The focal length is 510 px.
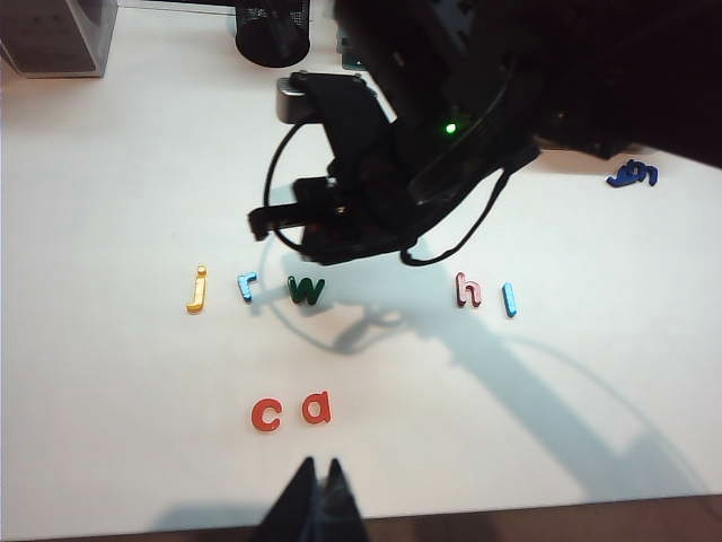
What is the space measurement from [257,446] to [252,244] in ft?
0.575

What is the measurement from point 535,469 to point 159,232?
36.8cm

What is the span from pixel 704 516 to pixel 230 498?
383 millimetres

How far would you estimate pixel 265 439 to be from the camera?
380mm

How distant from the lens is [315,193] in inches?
12.29

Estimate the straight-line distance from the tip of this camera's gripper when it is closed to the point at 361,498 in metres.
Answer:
0.301

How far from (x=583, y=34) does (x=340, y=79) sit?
0.208 meters

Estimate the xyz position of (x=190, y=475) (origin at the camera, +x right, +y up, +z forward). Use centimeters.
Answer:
(-12.7, -14.3, 36.2)

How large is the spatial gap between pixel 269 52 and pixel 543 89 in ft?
1.520

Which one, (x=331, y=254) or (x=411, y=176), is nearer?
(x=411, y=176)

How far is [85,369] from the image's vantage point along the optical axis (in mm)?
387

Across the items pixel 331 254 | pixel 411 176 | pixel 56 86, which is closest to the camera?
pixel 411 176

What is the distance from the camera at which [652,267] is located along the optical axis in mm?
508

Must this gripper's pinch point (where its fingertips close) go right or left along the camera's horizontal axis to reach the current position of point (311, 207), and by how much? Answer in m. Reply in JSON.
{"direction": "left", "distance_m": 0.026}

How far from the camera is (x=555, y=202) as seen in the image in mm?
531

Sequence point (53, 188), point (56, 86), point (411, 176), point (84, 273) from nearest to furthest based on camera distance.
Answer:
point (411, 176), point (84, 273), point (53, 188), point (56, 86)

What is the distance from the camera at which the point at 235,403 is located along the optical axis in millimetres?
389

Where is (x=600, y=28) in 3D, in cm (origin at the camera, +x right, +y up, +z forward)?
(6.9, 7.3, 15.4)

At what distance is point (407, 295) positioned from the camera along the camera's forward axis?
45.5cm

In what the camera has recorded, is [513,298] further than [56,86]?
No

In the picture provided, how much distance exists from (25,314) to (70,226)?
85 mm

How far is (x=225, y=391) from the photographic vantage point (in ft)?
1.290

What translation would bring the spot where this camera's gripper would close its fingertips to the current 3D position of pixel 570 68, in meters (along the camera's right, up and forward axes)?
(0.073, 0.103, 0.070)

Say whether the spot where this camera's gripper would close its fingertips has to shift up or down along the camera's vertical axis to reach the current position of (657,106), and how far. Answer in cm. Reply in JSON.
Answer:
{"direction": "up", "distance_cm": 8.7}

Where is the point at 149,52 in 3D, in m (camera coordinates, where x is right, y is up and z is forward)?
(-0.240, 0.238, 0.558)

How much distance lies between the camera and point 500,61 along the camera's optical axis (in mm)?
182

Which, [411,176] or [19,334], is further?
[19,334]
